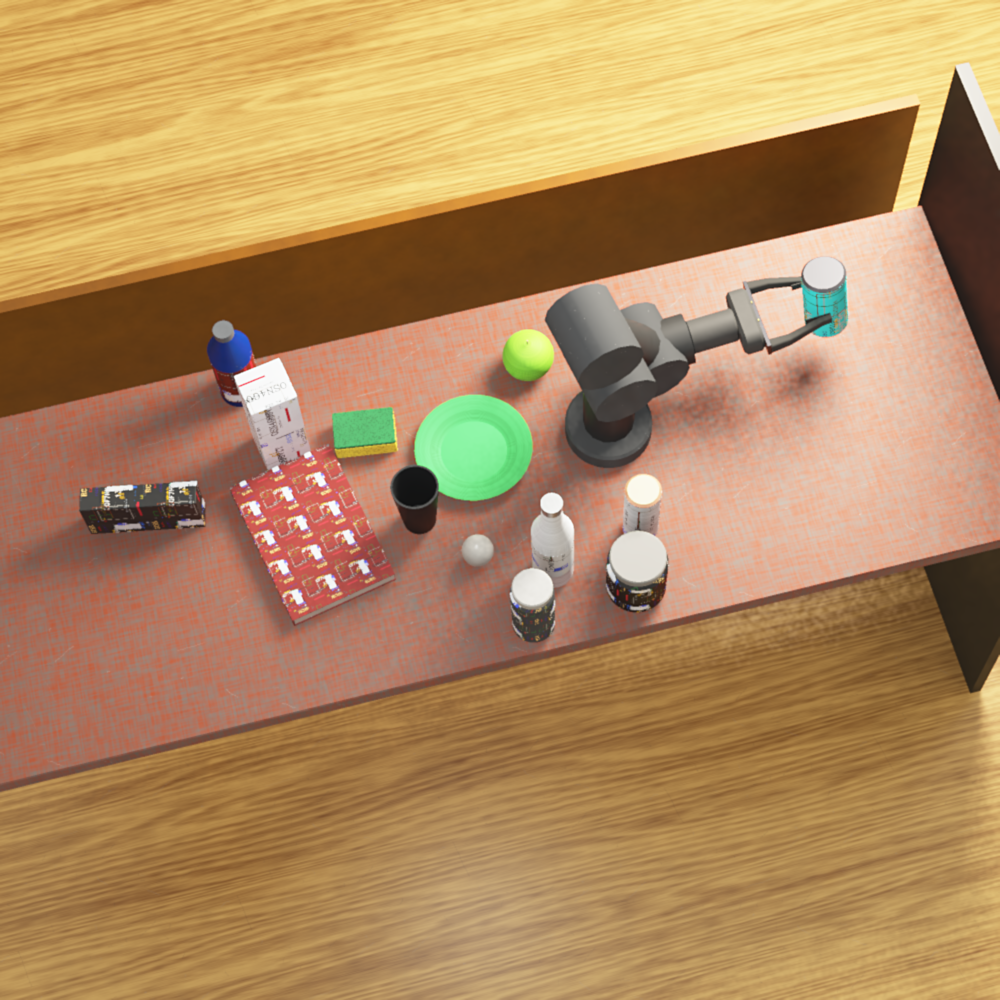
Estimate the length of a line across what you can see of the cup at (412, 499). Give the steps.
Real size ≈ 6.5 cm
Endpoints: (394, 499), (437, 499)
Size in the image = 437 − 394 = 43 px
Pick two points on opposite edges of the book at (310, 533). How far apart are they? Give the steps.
Real size ≈ 16.3 cm
Endpoints: (262, 557), (361, 510)
Size in the image = √((361 − 262)² + (557 − 510)²) = 110 px
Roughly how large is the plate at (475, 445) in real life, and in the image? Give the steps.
Real size ≈ 15.9 cm
Endpoints: (437, 477), (517, 412)
Size in the image = √((517 − 437)² + (477 − 412)²) = 103 px
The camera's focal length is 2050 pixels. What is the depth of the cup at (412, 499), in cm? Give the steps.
Distance from the camera = focal length × real size / size in the image = 2050 × 6.5 / 43 = 309.9 cm
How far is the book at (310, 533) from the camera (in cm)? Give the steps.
Distance from the camera = focal length × real size / size in the image = 2050 × 16.3 / 110 = 303.8 cm
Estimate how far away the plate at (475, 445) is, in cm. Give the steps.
Distance from the camera = focal length × real size / size in the image = 2050 × 15.9 / 103 = 316.5 cm
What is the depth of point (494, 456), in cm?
310.7
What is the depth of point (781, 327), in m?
3.190
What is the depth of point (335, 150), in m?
4.192
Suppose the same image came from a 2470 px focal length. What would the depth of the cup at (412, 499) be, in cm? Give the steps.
Distance from the camera = focal length × real size / size in the image = 2470 × 6.5 / 43 = 373.4 cm
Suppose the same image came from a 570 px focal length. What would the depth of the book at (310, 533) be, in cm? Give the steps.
Distance from the camera = focal length × real size / size in the image = 570 × 16.3 / 110 = 84.5 cm
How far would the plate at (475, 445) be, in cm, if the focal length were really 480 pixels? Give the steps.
Distance from the camera = focal length × real size / size in the image = 480 × 15.9 / 103 = 74.1 cm
